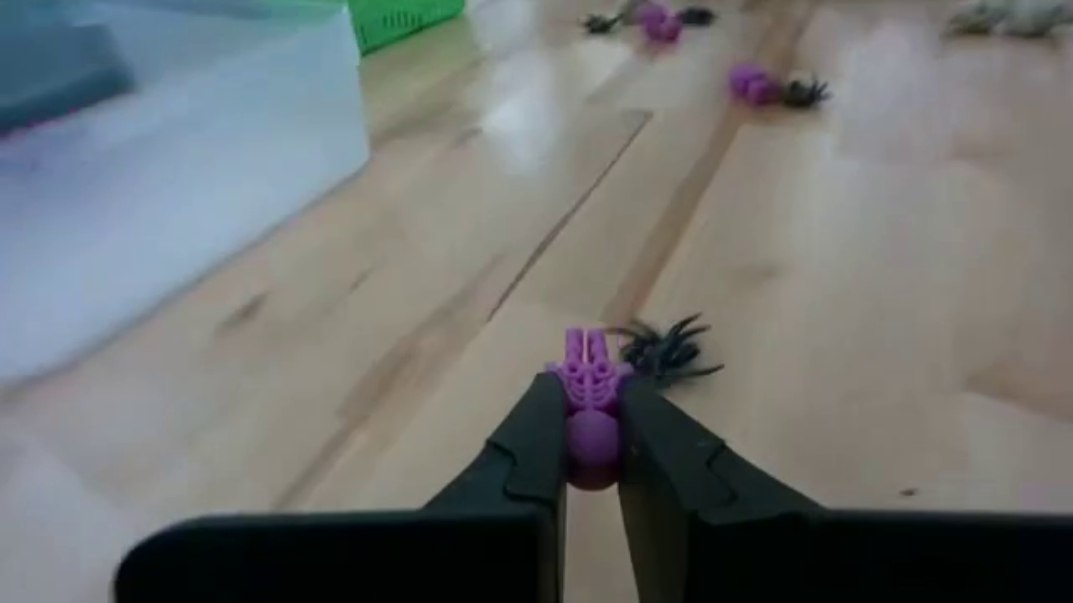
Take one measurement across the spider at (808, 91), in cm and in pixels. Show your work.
Physical size ≈ 2.2 cm
Opposite edges: (783, 96), (826, 89)
Apparent size = sqrt((826 - 783)^2 + (96 - 89)^2) = 44 px
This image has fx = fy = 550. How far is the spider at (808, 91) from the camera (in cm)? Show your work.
Depth = focal length * physical size / apparent size = 550 * 2.2 / 44 = 27.5 cm
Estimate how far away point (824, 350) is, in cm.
15.5
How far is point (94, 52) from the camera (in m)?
0.345
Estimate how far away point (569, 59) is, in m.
0.352
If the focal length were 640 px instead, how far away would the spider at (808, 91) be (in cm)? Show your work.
Depth = focal length * physical size / apparent size = 640 * 2.2 / 44 = 32.0 cm
